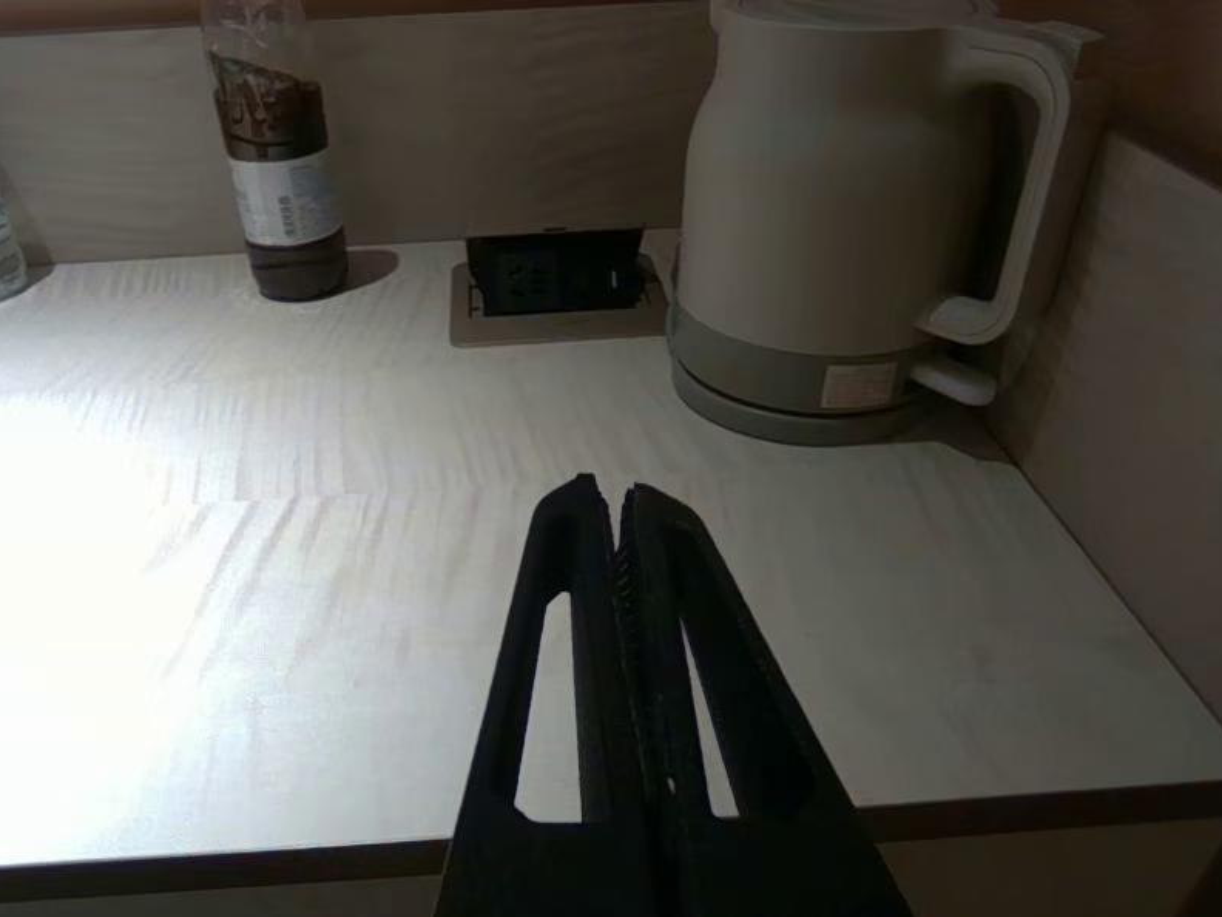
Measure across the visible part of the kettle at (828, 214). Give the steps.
Actual span ≈ 16.9 cm
Opposite edges: (684, 198), (1059, 240)
Span in pixels = √((1059 - 684)² + (240 - 198)²) = 377 px
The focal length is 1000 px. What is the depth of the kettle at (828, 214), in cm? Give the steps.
Distance = focal length × actual span / span in pixels = 1000 × 16.9 / 377 = 44.8 cm
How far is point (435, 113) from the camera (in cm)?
67.4
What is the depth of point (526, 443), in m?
0.508
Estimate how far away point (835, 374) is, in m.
0.470
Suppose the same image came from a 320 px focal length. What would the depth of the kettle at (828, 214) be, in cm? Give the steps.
Distance = focal length × actual span / span in pixels = 320 × 16.9 / 377 = 14.3 cm
